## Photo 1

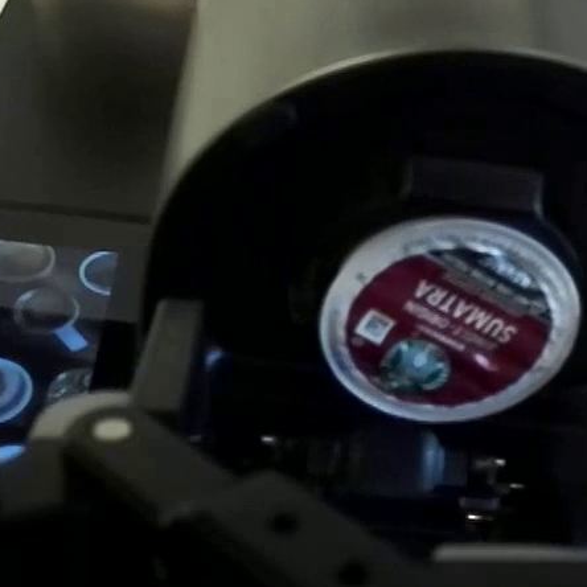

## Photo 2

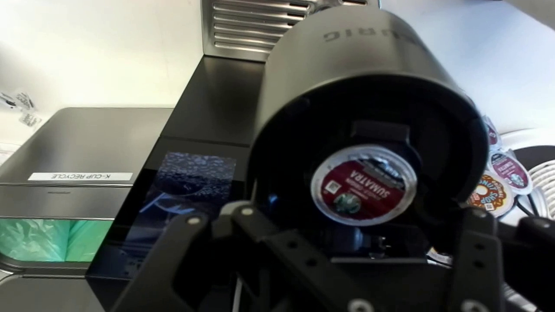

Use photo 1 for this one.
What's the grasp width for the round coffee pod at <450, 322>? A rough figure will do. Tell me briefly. For the round coffee pod at <450, 322>, the width is 51mm.
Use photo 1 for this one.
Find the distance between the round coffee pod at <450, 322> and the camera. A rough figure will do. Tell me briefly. The round coffee pod at <450, 322> is at a depth of 188mm.
